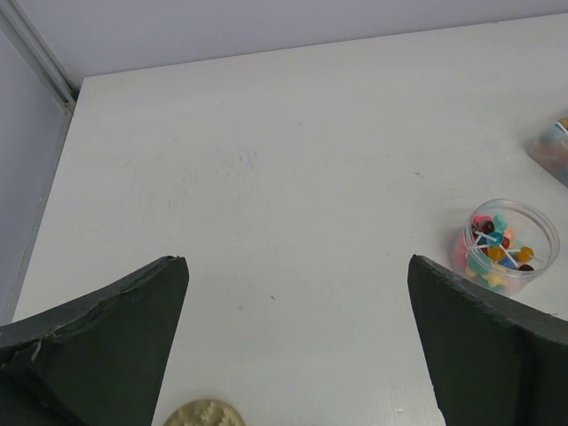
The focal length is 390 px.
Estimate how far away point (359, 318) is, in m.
0.394
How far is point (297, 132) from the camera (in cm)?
54.0
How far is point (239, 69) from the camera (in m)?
0.628
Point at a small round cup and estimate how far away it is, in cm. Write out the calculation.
Location: (506, 246)
Endpoints: (465, 223), (545, 268)
Span in the image = sqrt((545 - 465)^2 + (268 - 223)^2) = 92 px
Actual span ≈ 9.0 cm
Distance = focal length * actual span / span in the image = 390 * 9.0 / 92 = 38.2 cm
